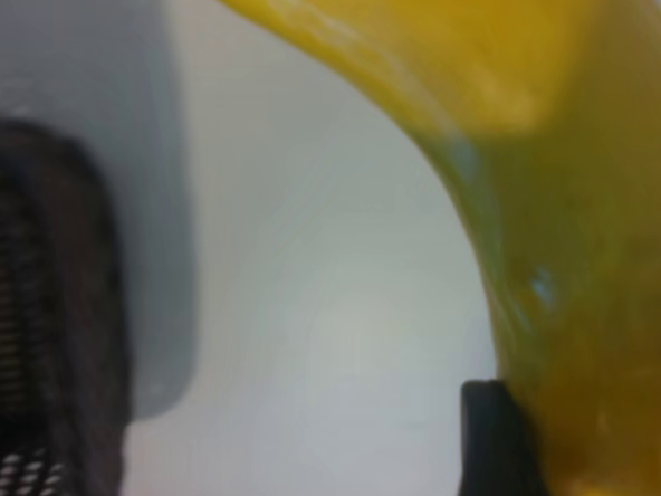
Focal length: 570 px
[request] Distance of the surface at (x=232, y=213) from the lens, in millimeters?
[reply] Around 277 mm
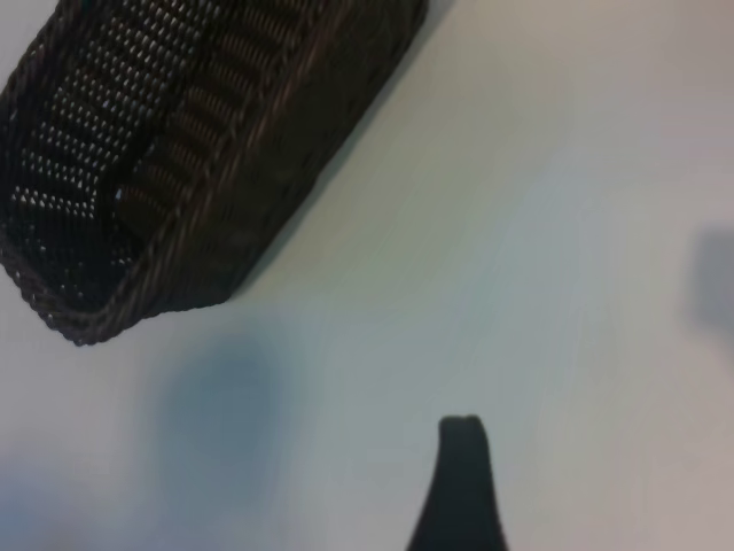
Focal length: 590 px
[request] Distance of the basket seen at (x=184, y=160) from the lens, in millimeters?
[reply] Around 445 mm
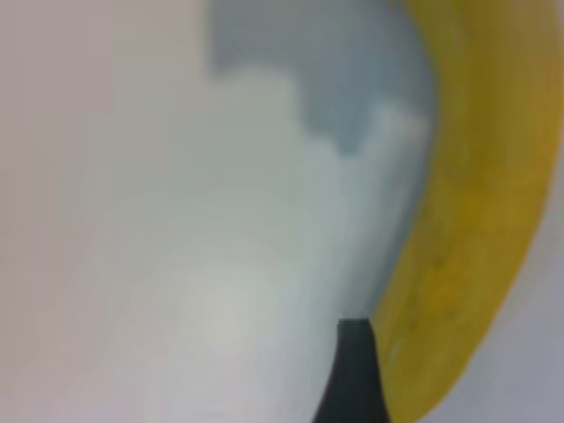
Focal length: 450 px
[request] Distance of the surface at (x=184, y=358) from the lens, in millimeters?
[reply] Around 231 mm
